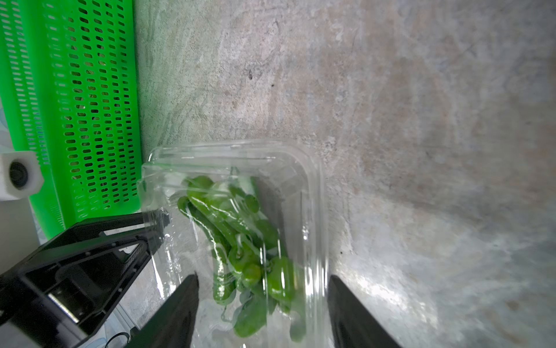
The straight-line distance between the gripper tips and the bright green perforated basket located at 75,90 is 25.1 cm.
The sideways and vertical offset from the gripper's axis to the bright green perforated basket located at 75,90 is 19.3 cm to the left and 7.1 cm up.
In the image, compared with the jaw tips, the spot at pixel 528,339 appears lower.
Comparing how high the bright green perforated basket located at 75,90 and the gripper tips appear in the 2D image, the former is higher.
